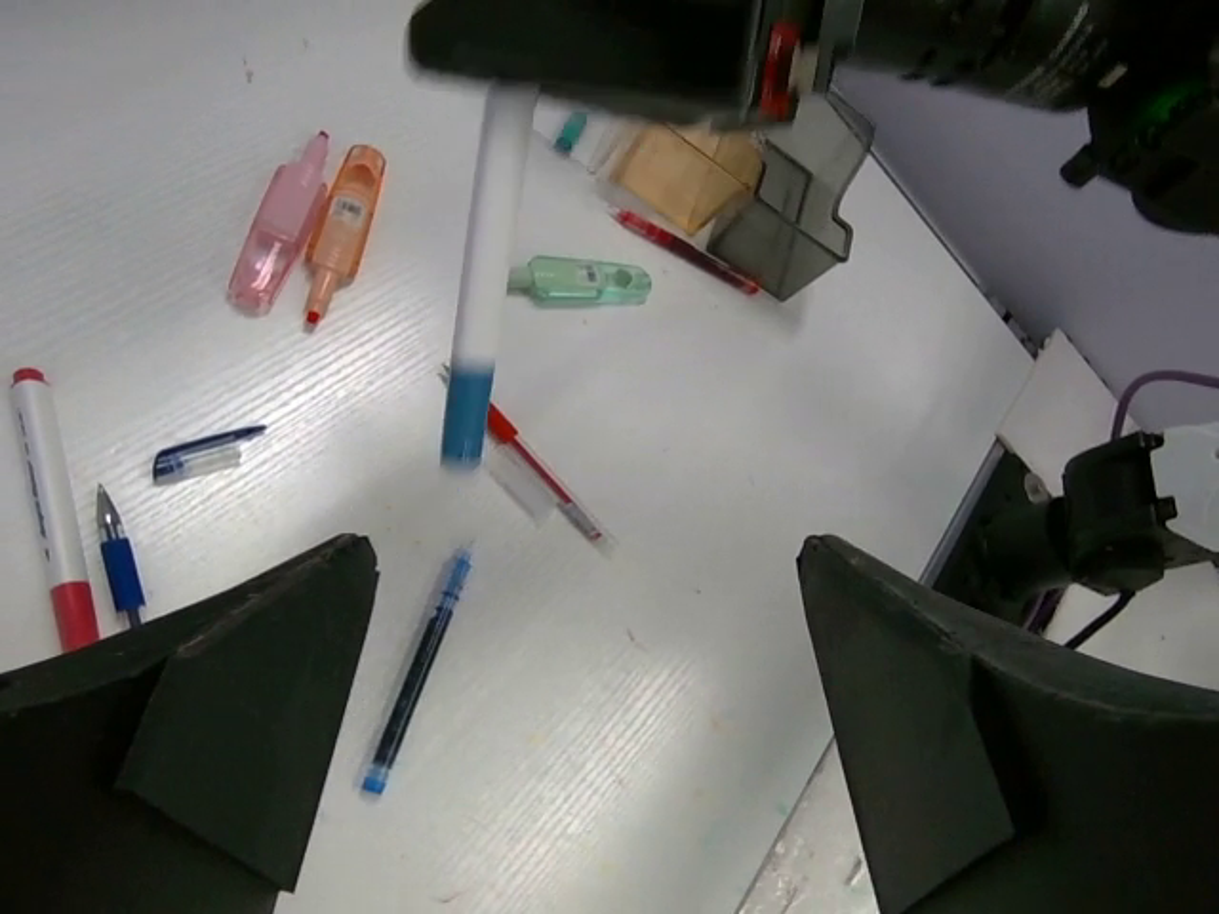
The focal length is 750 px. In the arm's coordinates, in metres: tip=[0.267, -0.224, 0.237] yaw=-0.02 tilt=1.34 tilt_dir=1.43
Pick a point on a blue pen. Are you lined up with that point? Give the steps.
Blue pen: pixel (459, 566)
Spot straight below the gripper: (375, 688)
Error right in the picture ~ 0.033 m
Error up in the picture ~ 0.059 m
Picture right, in the arm's axes = (cos(yaw), sin(yaw)) = (cos(-0.02), sin(-0.02)) = (1.000, -0.020)
Picture up, in the arm's axes = (-sin(yaw), cos(yaw)) = (0.020, 1.000)
Move = error right * picture right + error up * picture up = 0.033 * (1.000, -0.020) + 0.059 * (0.020, 1.000) = (0.034, 0.058) m
New position = tip + move = (0.267, -0.224) + (0.034, 0.058) = (0.301, -0.166) m
Length of the move = sqrt(0.034**2 + 0.058**2) = 0.067 m
Lined up (within 0.02 m)? 0.067 >= 0.02, so no
